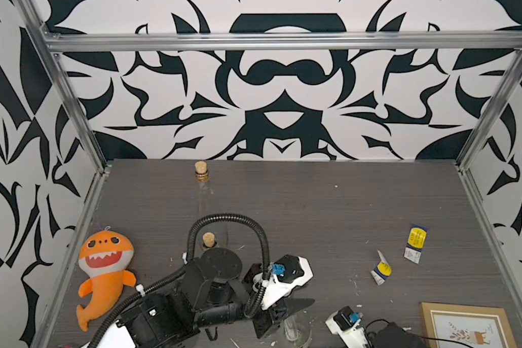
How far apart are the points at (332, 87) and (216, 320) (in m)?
0.76
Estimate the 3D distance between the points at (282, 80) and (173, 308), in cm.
72.5
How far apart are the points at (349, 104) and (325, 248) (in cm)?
42.3
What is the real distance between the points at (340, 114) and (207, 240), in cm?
62.7
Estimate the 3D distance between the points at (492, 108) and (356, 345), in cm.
81.5
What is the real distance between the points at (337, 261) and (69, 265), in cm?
72.7
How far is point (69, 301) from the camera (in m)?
0.96
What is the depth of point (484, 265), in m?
1.02
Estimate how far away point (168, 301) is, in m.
0.53
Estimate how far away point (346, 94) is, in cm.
108.6
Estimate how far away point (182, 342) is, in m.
0.49
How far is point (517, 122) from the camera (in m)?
1.03
